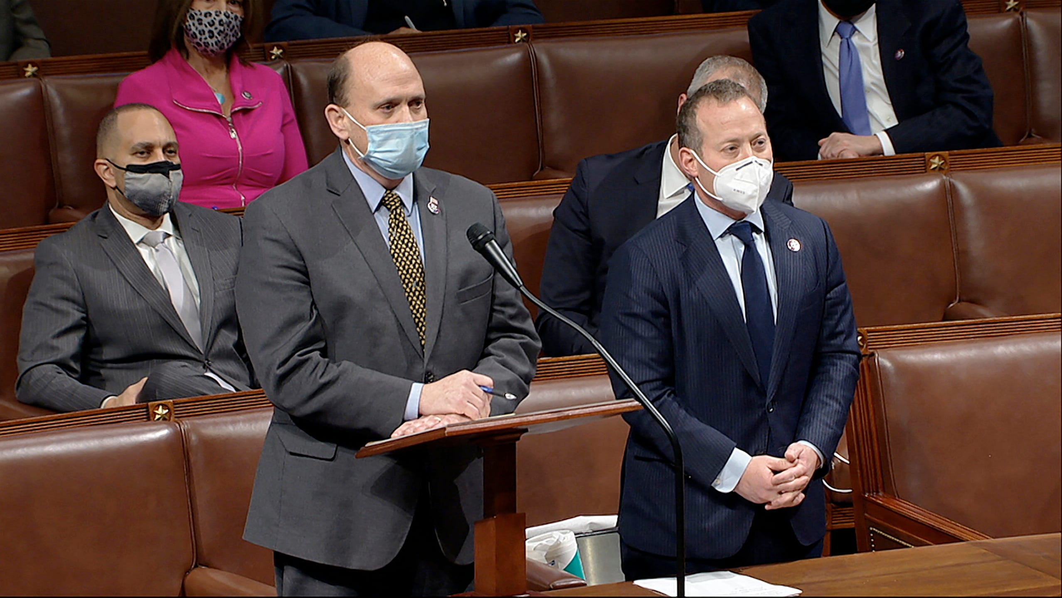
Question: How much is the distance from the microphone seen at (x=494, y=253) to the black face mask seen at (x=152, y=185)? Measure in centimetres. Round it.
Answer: 152 centimetres

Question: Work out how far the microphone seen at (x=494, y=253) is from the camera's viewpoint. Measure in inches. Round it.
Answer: 115 inches

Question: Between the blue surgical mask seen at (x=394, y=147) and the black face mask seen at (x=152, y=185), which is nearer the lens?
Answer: the blue surgical mask

